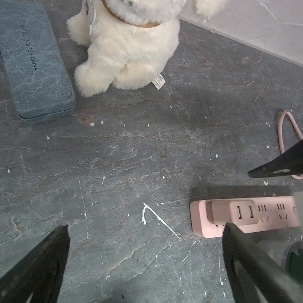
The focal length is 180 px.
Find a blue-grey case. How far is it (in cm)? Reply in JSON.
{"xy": [32, 62], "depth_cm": 22.4}
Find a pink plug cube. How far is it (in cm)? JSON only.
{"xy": [234, 212], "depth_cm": 20.7}
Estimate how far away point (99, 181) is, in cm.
23.7
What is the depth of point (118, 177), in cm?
24.7
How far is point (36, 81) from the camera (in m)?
0.218
